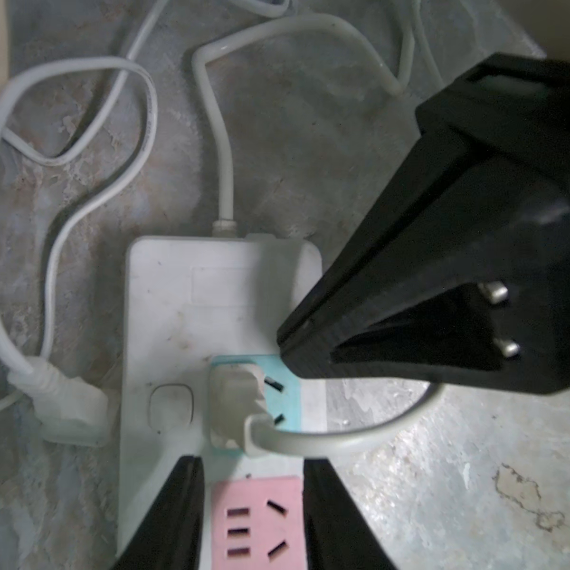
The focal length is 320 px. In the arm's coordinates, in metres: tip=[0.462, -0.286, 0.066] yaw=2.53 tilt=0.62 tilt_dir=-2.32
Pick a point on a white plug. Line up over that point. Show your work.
White plug: pixel (237, 395)
Where the gripper would land: (248, 445)
Offset right in the image ≈ -0.005 m
Offset up in the image ≈ 0.019 m
Image right, in the arm's axes = (cos(yaw), sin(yaw)) = (cos(2.53), sin(2.53)) = (-0.819, 0.574)
Image up, in the arm's axes = (-sin(yaw), cos(yaw)) = (-0.574, -0.819)
Move = offset right × image right + offset up × image up = -0.005 × (-0.819, 0.574) + 0.019 × (-0.574, -0.819) = (-0.007, -0.018) m
Target = tip + move = (0.462, -0.286) + (-0.007, -0.018) = (0.455, -0.304) m
Distance to move = √((-0.007)² + (-0.018)²) = 0.019 m
Already lined up (within 0.02 m)? 0.019 < 0.02, so yes
